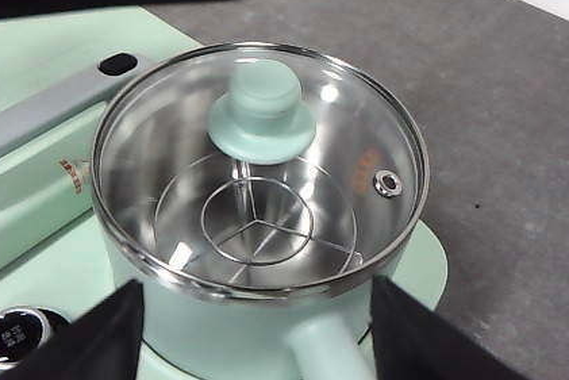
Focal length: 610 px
[INFO] steel rack (x, y): column 258, row 221
[INFO] fingertip-to-steamer at pixel column 258, row 183 distance: 20.6 cm
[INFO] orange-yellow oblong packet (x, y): Orange-yellow oblong packet not found
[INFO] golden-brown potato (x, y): Not in frame
